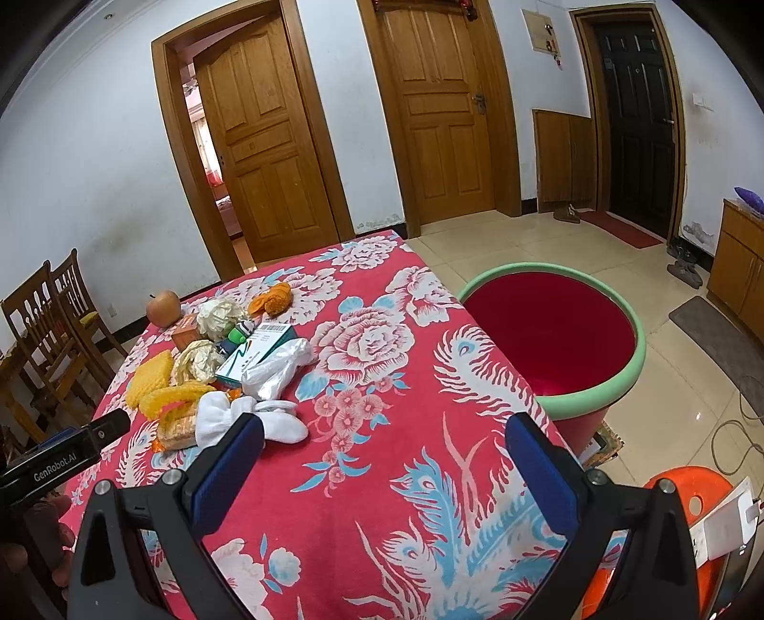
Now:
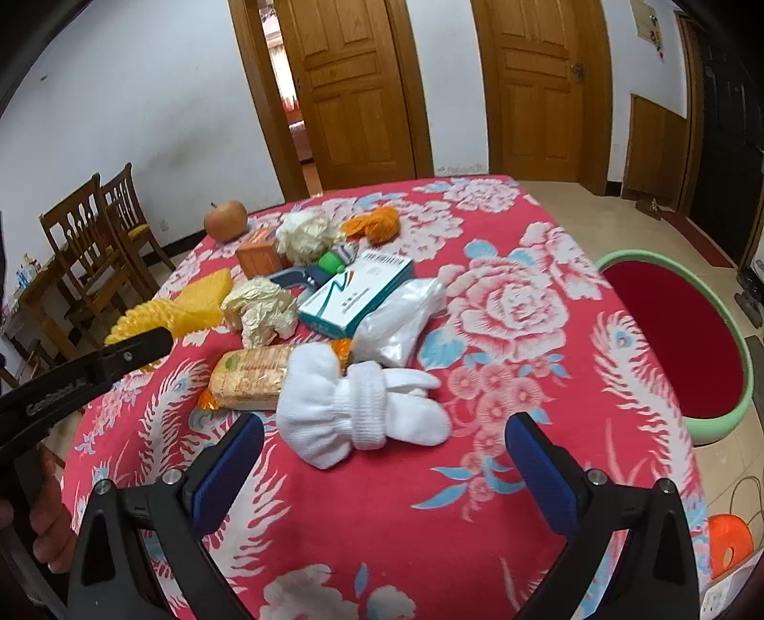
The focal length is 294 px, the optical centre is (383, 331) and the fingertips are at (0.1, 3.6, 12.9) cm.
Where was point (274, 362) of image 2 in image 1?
[194, 410]
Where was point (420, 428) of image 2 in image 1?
[278, 429]
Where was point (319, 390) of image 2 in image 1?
[214, 414]
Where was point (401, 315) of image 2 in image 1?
[273, 367]
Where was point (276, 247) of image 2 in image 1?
[198, 329]
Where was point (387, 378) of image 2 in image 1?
[259, 406]
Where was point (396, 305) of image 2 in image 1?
[270, 361]
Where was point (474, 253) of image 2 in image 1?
[345, 309]
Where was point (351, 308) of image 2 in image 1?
[246, 367]
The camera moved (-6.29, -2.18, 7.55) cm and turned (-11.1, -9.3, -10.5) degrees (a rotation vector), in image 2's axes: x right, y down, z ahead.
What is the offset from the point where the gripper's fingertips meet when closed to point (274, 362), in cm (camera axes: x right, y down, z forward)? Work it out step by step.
In image 1: (194, 410)
Lens distortion: too large to triangulate
Depth ≈ 17.6 cm
Right of the camera ≈ -6.9 cm
Down from the camera ≈ 1.9 cm
Offset = (right, down, depth) - fingertips = (-6.9, 1.9, 17.6) - (0.1, 3.6, 12.9) = (-7.0, -1.7, 4.7) cm
Would closing now pinch that exact spot? no
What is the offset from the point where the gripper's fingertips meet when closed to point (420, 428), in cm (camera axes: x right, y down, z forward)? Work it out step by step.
In image 1: (278, 429)
Lens distortion: too large to triangulate
Depth ≈ 13.8 cm
Right of the camera ≈ 1.9 cm
Down from the camera ≈ 4.7 cm
Offset = (right, down, depth) - fingertips = (1.9, 4.7, 13.8) - (0.1, 3.6, 12.9) = (1.8, 1.1, 0.9) cm
Would closing now pinch that exact spot? maybe
